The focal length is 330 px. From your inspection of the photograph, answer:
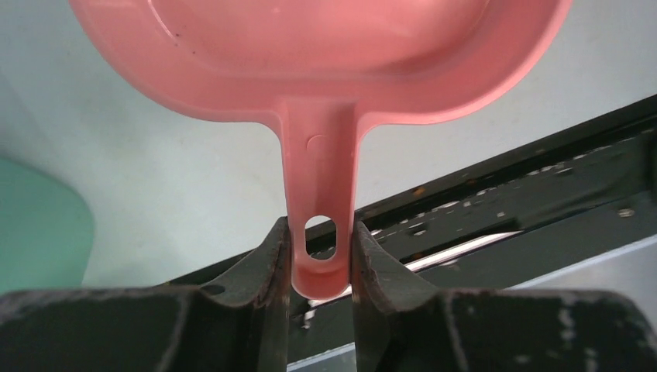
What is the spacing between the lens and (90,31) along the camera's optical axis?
0.299ft

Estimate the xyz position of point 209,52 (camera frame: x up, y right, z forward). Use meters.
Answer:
(0.048, -0.043, 0.118)

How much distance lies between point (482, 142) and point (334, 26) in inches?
9.44

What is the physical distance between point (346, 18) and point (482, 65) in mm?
49

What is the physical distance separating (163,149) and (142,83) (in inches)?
8.36

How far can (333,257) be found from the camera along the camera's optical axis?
0.14 metres

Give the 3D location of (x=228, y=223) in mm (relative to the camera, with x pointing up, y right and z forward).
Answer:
(-34, -97, 317)

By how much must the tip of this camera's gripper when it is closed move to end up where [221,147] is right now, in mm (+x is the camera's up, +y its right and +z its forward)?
(53, -95, 146)

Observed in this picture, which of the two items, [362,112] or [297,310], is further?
[297,310]

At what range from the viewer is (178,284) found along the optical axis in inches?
13.35

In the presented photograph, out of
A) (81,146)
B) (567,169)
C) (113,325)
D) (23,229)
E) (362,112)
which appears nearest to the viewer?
(113,325)

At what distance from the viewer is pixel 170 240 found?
31.9cm

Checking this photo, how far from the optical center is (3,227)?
24.0 cm

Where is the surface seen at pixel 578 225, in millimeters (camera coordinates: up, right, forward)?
(-40, 255, 339)

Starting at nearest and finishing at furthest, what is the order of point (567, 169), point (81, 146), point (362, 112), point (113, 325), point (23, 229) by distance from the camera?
point (113, 325) → point (362, 112) → point (23, 229) → point (81, 146) → point (567, 169)

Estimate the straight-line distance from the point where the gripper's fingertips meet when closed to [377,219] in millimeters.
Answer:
188

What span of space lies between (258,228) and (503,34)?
264 mm

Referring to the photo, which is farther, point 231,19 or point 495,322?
point 231,19

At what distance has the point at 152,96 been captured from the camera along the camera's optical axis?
10.2cm

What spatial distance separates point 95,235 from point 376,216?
0.27 meters

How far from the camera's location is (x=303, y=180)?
120 mm

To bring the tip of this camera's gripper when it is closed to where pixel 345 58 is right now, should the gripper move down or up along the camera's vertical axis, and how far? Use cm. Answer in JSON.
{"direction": "up", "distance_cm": 6.5}

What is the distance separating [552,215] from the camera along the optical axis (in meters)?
0.34

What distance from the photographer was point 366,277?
0.09 metres

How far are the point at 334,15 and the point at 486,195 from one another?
0.27m

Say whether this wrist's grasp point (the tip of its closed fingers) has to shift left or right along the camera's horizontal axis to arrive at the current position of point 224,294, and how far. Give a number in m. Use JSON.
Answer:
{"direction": "left", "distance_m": 0.020}

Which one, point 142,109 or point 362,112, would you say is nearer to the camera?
point 362,112
